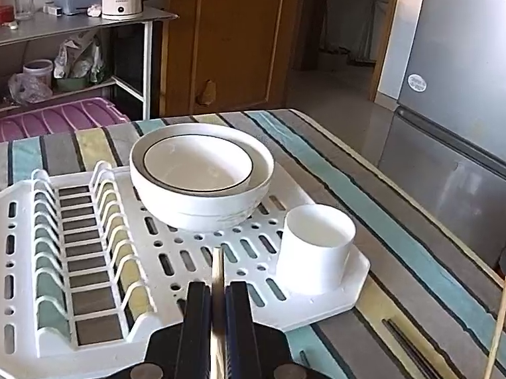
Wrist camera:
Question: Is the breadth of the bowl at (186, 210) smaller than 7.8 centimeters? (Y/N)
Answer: N

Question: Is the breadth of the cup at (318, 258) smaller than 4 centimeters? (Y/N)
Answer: N

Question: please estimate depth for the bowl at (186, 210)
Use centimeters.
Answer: approximately 39.2 centimeters

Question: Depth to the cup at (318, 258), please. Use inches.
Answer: approximately 14.0 inches

